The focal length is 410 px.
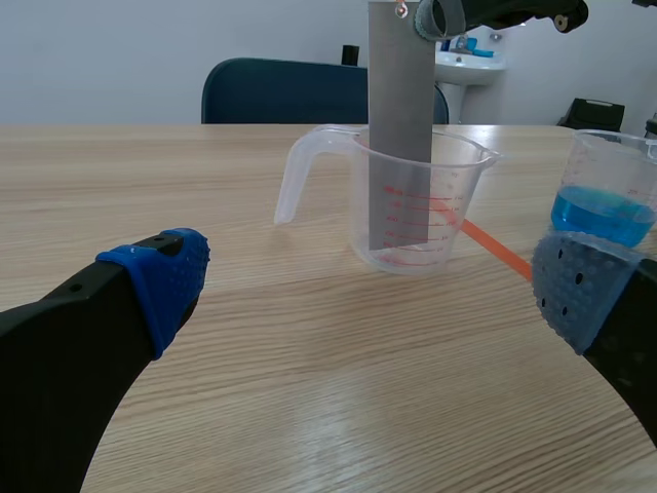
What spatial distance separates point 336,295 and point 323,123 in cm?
51.4

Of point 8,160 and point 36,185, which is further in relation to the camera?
point 8,160

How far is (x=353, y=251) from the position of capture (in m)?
0.312

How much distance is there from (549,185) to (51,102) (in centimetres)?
151.5

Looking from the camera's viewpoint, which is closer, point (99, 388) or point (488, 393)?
point (99, 388)

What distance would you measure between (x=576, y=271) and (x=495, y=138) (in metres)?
0.672

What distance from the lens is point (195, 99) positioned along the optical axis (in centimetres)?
152.3

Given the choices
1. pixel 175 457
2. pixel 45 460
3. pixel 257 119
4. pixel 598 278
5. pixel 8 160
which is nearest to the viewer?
pixel 45 460

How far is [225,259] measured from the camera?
0.285m

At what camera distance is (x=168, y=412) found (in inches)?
6.92

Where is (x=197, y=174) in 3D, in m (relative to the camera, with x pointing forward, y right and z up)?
(0.416, -0.139, 0.082)

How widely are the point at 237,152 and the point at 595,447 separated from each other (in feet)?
1.440

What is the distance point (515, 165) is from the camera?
554 mm

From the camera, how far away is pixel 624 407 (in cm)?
20.5

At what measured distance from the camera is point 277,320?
0.770 ft

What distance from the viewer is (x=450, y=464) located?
0.169m

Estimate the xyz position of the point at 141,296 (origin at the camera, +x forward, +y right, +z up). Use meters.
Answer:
(0.087, -0.041, -0.009)

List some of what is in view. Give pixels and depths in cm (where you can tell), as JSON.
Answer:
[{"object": "blue chair", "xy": [288, 91], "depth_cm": 68.9}, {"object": "plate", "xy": [402, 124], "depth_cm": 25.5}, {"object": "blue-filled beaker", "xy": [606, 195]}]
